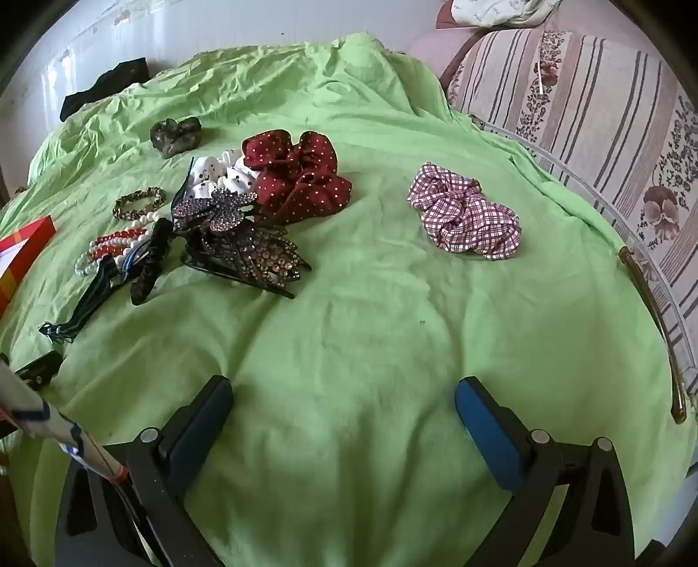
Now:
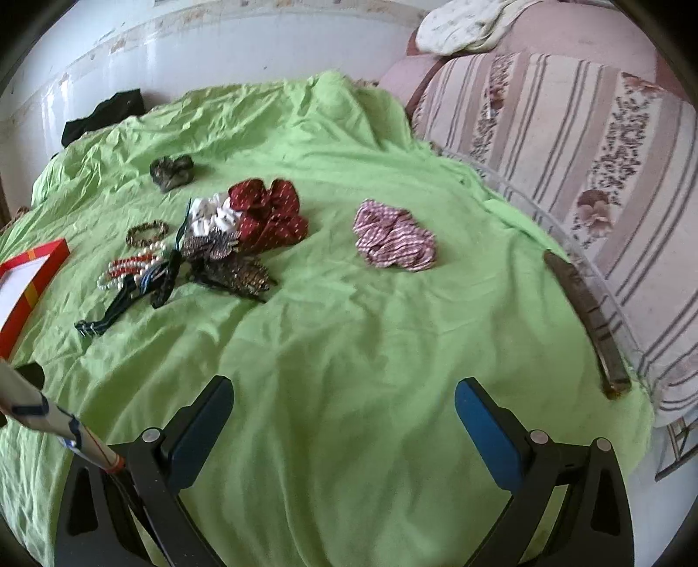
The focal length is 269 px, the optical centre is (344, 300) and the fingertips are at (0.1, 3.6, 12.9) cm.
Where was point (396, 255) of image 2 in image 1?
[476, 238]
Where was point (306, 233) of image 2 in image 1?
[347, 202]
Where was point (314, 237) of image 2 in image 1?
[359, 208]
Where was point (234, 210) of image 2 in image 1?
[250, 168]
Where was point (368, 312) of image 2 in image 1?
[448, 321]
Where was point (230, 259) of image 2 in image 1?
[242, 231]
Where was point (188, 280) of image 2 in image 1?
[183, 263]
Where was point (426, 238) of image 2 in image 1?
[510, 218]
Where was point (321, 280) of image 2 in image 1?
[377, 267]
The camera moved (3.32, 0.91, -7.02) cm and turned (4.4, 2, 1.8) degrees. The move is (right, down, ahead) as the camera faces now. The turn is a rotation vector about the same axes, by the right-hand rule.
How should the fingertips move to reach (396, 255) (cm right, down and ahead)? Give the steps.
Same point in image 1: (476, 238)
Lens distortion: too large to triangulate
Depth by eye ~ 23.5 cm
Right of the camera ~ 4.7 cm
Down from the camera ~ -4.0 cm
From the fingertips = (right, down, depth) - fingertips = (4.7, -4.0, 23.5) - (0.1, 3.6, 12.9) = (4.6, -7.6, 10.6) cm
Would the fingertips close on that exact spot? no
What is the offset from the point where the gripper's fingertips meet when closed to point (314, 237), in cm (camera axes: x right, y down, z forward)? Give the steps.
Same point in image 1: (359, 208)
Lens distortion: small
With the camera's turn undone = (359, 208) rotated by (-4.4, -2, -1.8) degrees = (347, 230)
Shift in x = 347 - 314 = 33 px
Pixels from centre = 347 - 344 = 3 px
Depth = (focal length * move right - pixels from centre * move ahead) / shift = (269 * 3.32 - 3 * (-7.02)) / 33 = (893.08 - (-21.06)) / 33 = 914.14 / 33 = 27.7 cm
Right of the camera ~ -3.2 cm
Down from the camera ~ -6.6 cm
From the fingertips = (right, down, depth) - fingertips = (-3.2, -6.6, 27.7) - (0.1, 3.6, 12.9) = (-3.3, -10.2, 14.8) cm
Would the fingertips close on that exact spot? no
